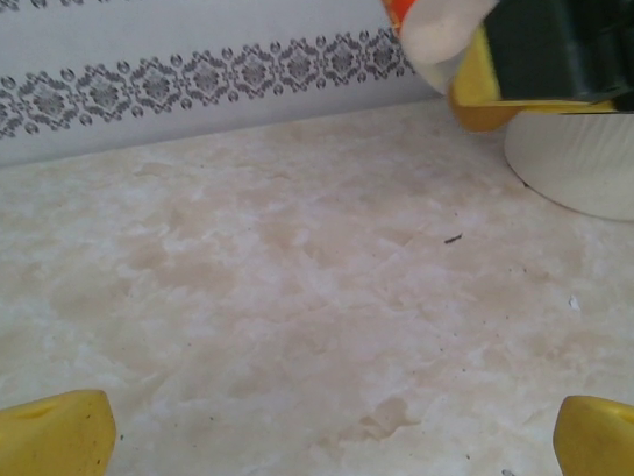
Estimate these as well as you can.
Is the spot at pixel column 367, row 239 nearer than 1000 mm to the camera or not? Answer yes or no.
yes
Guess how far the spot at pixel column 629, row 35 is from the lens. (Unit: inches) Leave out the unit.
6.4
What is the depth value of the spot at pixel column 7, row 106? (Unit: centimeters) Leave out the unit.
52.0
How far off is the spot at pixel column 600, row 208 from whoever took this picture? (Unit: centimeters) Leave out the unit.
48.9
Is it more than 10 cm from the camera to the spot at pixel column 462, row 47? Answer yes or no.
yes
